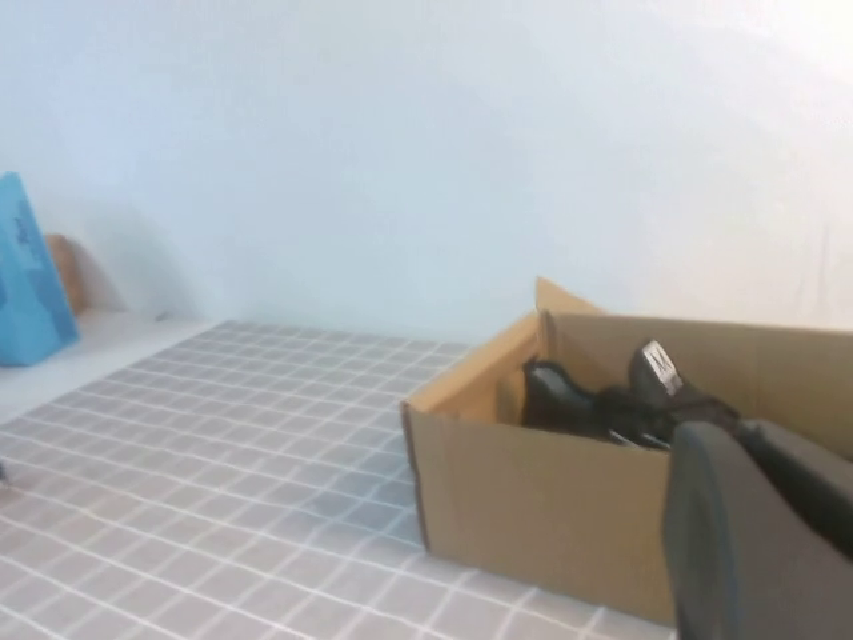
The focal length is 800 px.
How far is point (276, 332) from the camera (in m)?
1.162
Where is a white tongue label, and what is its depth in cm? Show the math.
Position in the image: (659, 360)
Opposite edges: (648, 344), (678, 389)
Size in pixels = sqrt((678 - 648)**2 + (389 - 344)**2) = 54 px
Physical size ~ 4.0 cm
Depth = focal length * physical size / size in pixels = 800 * 4.0 / 54 = 59.3 cm
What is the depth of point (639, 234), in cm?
82.7
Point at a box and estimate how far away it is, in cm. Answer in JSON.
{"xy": [557, 512], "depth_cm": 52.3}
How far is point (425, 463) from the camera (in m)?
0.582
